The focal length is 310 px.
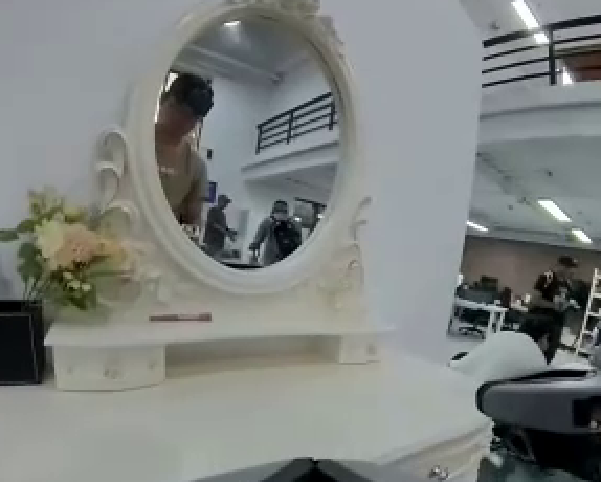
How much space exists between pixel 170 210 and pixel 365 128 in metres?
0.526

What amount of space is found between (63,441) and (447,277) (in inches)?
48.33

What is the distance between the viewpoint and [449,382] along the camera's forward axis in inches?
25.53

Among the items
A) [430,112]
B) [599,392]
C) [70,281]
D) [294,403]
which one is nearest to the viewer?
[599,392]

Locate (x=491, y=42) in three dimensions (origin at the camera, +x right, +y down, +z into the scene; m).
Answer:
(2.107, -2.371, 3.110)

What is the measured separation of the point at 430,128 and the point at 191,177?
2.638 feet

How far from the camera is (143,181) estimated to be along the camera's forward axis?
54.4 cm

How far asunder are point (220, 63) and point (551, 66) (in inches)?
142.01

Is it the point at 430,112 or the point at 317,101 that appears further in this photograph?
the point at 430,112

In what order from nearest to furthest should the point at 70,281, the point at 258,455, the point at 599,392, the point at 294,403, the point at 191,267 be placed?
the point at 599,392 < the point at 258,455 < the point at 70,281 < the point at 294,403 < the point at 191,267

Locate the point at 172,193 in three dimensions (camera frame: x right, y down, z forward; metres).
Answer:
(-0.247, -0.097, 0.602)

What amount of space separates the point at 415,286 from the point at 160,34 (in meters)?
0.976

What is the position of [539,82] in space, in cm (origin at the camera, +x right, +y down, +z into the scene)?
(240.2, -175.7, 271.8)

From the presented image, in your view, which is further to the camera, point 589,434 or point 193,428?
point 193,428

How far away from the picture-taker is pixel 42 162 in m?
0.479

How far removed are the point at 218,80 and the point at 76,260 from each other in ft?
1.517

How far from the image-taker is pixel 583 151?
2560 mm

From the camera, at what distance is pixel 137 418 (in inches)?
14.56

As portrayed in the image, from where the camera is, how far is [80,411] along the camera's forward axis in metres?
0.352

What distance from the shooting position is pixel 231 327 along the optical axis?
574 millimetres

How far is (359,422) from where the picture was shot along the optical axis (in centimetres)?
44.1

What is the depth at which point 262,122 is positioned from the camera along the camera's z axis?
727mm

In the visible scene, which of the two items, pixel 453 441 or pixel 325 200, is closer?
pixel 453 441
